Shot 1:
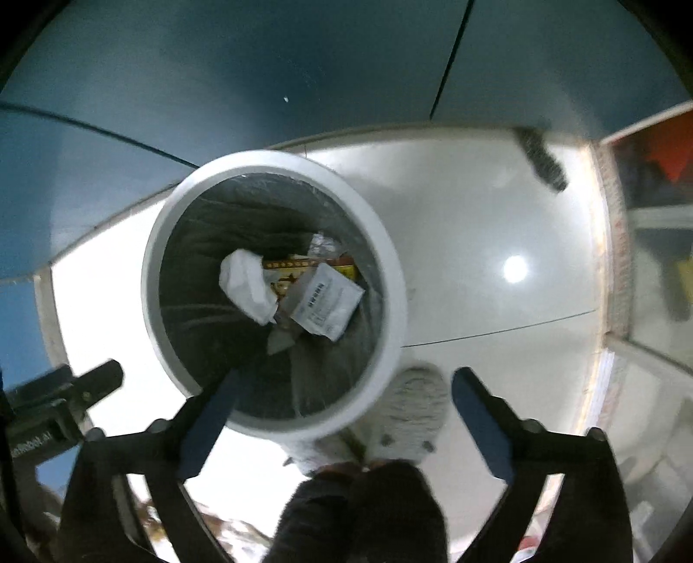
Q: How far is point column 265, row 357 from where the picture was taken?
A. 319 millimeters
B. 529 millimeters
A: A
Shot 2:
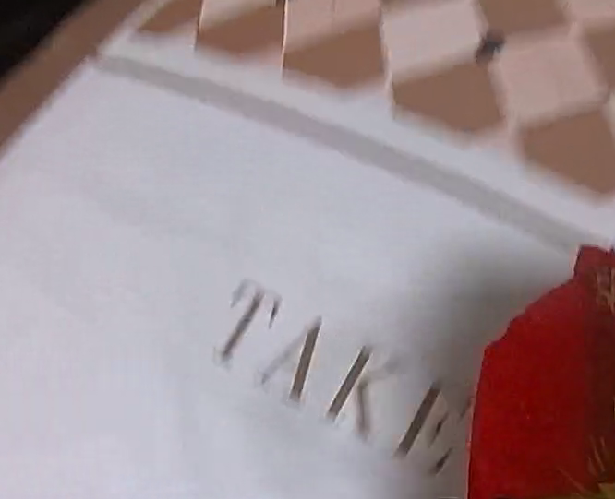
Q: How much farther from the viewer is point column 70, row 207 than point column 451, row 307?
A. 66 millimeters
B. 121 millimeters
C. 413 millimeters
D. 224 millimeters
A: A
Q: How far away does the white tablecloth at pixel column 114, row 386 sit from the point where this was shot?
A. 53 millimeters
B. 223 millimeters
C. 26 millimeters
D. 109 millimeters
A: B
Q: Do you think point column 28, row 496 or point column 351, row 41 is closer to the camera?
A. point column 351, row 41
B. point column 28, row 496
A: B
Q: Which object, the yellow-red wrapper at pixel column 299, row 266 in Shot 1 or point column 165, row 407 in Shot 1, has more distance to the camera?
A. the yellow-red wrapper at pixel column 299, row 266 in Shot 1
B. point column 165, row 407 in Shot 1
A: B
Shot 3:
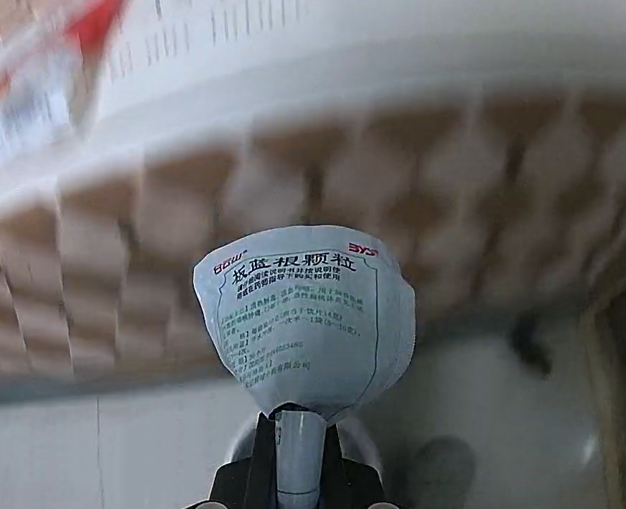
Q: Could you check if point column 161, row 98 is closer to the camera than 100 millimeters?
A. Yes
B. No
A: B
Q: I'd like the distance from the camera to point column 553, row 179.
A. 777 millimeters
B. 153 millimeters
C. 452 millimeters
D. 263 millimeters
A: D
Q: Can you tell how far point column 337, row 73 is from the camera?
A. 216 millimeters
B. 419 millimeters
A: A
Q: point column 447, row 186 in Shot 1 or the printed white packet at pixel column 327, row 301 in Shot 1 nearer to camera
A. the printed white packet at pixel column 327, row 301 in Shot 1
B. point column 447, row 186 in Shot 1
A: A
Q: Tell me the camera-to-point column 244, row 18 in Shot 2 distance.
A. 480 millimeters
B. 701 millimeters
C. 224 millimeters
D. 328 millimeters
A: D
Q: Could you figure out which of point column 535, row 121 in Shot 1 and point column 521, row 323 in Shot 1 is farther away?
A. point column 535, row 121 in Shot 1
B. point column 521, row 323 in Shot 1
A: B
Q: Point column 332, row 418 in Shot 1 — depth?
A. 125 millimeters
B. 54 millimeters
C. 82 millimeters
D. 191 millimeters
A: D
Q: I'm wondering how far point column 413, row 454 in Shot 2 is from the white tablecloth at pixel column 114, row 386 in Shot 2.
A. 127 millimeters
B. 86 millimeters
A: A
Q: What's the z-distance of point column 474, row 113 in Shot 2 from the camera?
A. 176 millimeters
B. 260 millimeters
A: B
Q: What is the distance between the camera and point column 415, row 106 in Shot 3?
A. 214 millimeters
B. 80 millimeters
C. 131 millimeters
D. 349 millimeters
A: A
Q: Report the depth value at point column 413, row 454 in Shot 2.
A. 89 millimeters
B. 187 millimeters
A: B
